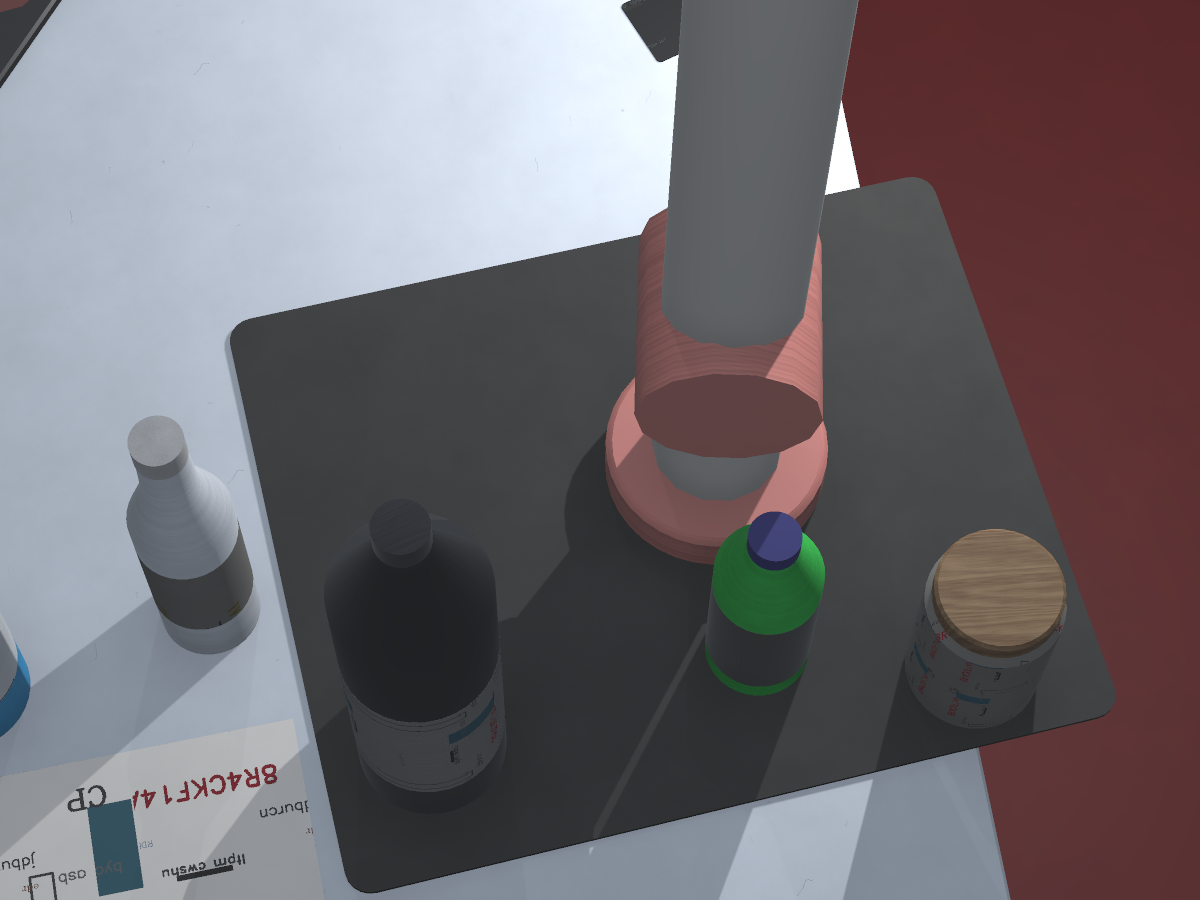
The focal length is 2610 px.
How much farther away does the surface at 242,633 sit than the surface at 715,288? [m] Just the number.
0.22
What's the distance from my viewpoint to the surface at 841,61? [m] Just the number.
1.20
Where along the depth axis is the jar at 985,628, counting from the camera? [m] Just the number.
1.45
dist the bottle at 189,543 to the jar at 985,628? [m] Just the number.
0.44
Find the distance between the bottle at 189,543 and the camera. [m] Just the number.
1.44
